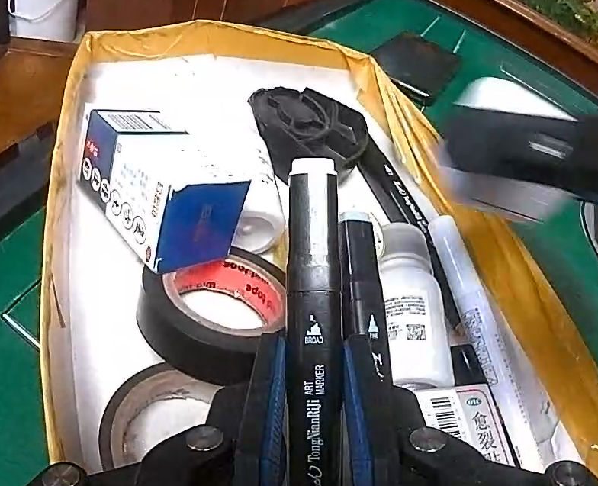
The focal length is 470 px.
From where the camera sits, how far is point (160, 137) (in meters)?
0.166

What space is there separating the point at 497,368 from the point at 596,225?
9.45 inches

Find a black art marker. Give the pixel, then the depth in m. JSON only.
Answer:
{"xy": [313, 310], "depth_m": 0.122}

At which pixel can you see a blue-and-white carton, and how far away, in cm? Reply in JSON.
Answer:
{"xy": [142, 181], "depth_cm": 14.8}

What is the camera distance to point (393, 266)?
190 millimetres

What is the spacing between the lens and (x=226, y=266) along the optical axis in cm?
17.3

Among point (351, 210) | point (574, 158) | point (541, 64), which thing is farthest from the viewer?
point (541, 64)

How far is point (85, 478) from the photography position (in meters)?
0.069

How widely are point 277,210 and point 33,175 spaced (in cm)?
12.3

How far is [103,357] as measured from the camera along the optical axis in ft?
0.490

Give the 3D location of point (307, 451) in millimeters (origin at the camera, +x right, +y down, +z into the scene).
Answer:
(2, 50, 106)

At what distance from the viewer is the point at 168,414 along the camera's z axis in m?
0.146

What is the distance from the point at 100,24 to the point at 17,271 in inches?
66.44

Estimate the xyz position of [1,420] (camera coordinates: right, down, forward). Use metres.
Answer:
(-0.104, 0.063, 0.131)

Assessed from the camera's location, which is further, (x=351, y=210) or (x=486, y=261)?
(x=351, y=210)

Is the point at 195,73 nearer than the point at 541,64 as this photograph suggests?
Yes

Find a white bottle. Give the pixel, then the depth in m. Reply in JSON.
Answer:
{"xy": [413, 310], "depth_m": 0.174}

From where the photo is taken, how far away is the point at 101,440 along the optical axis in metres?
0.120

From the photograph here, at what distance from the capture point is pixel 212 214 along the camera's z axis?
0.509ft

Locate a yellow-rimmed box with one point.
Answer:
(58, 234)

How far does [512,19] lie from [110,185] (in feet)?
4.265
